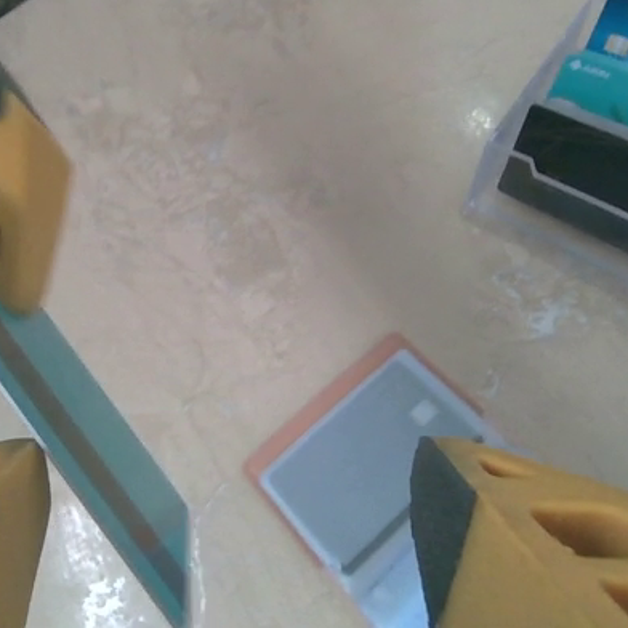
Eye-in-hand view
Q1. Would shoving the card holder at x=619, y=202 leftward bring it closer to the middle of the picture?
[A] no
[B] yes
A1. B

Q2. In a selfie-style mirrored version of this photo, is the card holder at x=619, y=202 on the right side?
[A] no
[B] yes
A2. A

